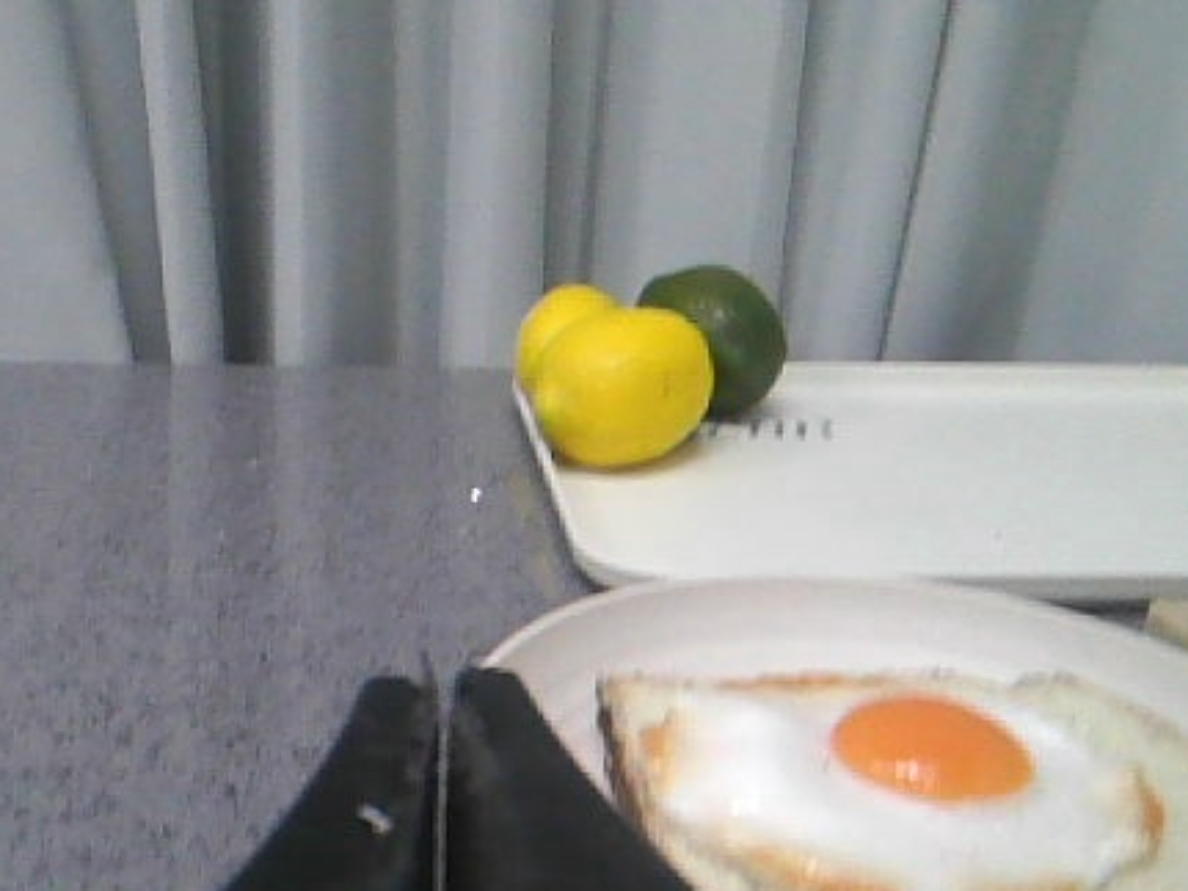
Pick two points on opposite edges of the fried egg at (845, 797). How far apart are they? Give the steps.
True size ≈ 10.6 cm
Opposite edges: (651, 785), (1163, 817)
Size in the image = √((1163 - 651)² + (817 - 785)²) = 513 px
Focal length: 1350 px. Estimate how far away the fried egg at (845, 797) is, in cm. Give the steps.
Depth = focal length · true size / size in the image = 1350 · 10.6 / 513 = 27.9 cm
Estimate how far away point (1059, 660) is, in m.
0.36
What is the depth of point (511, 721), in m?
0.11
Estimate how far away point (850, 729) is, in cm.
30.5
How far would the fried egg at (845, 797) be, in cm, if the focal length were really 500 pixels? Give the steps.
Depth = focal length · true size / size in the image = 500 · 10.6 / 513 = 10.3 cm
